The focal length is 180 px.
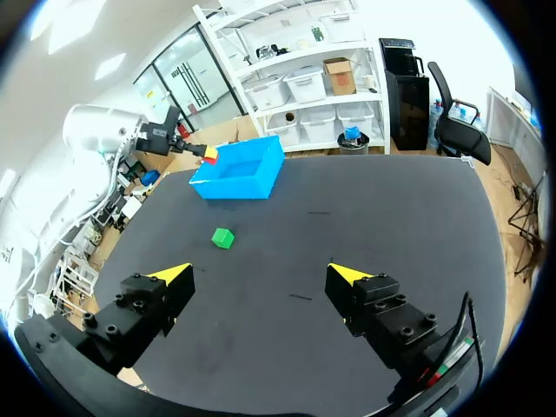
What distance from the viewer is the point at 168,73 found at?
287.9cm

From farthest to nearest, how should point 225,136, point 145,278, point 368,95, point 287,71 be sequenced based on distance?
point 225,136 > point 287,71 > point 368,95 > point 145,278

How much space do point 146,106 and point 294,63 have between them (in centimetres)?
441.0

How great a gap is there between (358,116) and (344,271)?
1480 mm

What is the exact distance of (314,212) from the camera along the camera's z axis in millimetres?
346

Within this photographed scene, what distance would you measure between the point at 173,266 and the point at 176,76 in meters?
4.24

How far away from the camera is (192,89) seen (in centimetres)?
316.1

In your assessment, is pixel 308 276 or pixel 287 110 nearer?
pixel 308 276

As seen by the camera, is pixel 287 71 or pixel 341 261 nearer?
pixel 341 261

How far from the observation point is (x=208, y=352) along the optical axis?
0.726 feet

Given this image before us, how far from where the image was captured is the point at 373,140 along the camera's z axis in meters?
1.28

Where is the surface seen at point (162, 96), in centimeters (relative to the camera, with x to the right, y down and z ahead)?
(-257.8, -259.1, 339.3)

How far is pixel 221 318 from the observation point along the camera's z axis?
0.26 metres

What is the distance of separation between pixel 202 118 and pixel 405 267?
4.35m

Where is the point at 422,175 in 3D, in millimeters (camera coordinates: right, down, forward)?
(331, -58, 286)

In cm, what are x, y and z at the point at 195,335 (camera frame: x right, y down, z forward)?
(-13.1, 24.1, 24.9)

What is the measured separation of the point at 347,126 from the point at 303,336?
1.45 meters

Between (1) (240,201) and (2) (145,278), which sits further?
(1) (240,201)

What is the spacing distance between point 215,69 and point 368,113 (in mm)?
2994

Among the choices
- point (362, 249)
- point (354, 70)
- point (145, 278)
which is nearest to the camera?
point (145, 278)

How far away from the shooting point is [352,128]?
47.87 inches

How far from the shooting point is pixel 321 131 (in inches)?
55.25

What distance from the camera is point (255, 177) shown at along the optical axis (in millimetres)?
374
